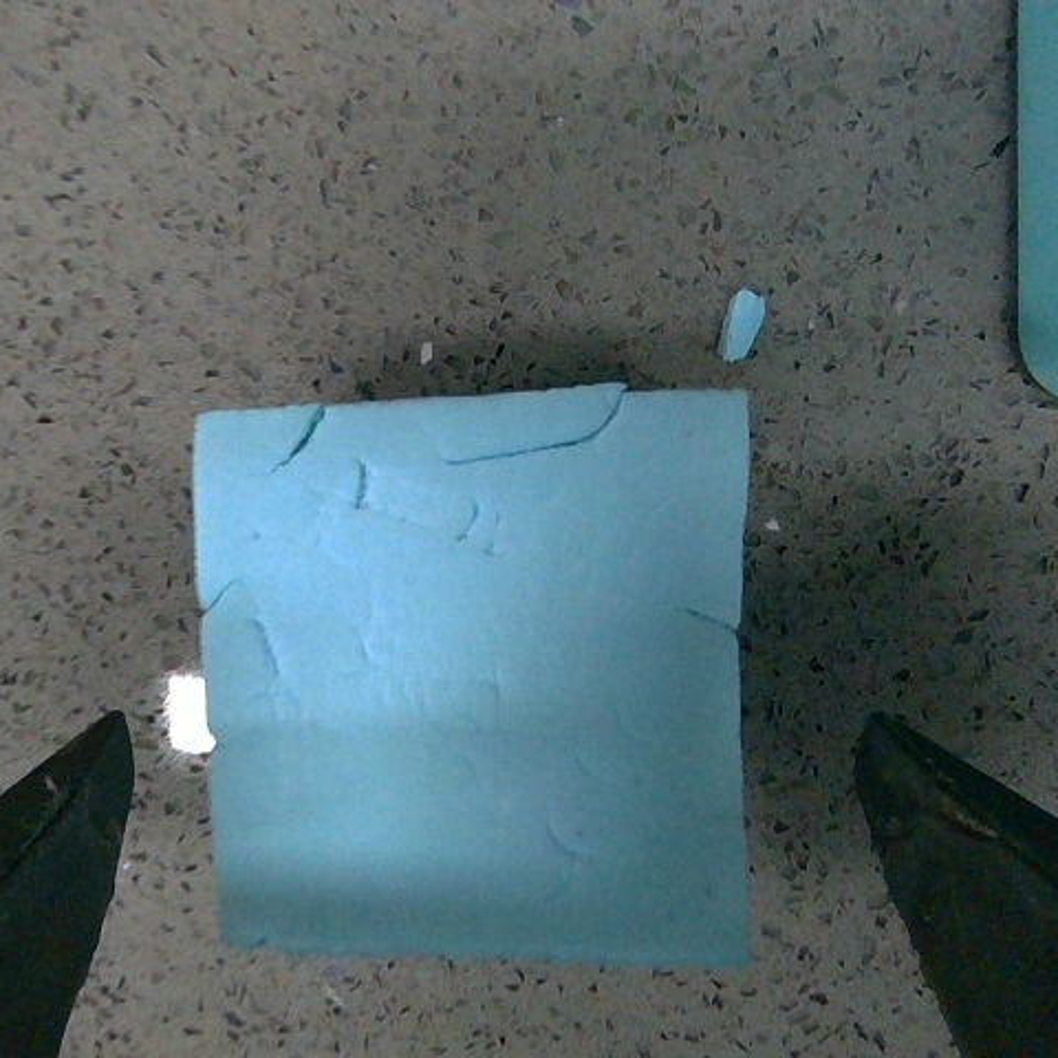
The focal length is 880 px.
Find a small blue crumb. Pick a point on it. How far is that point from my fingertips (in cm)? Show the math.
Where the fingertips would meet: pixel (475, 737), depth ≈ 10.0 cm
Small blue crumb: pixel (743, 325), depth ≈ 13.3 cm
Forward = object depth - fingertip depth = 13.3 - 10.0 = 3.3 cm
Right of the fingertips ≈ 4.3 cm
Down from the fingertips ≈ -5.5 cm
Total distance = √(forward² + right² + down²) = √(3.3² + 4.3² + (-5.5)²) = 7.7 cm
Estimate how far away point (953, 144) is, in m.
0.128
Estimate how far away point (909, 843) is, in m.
0.090
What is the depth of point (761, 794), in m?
0.138
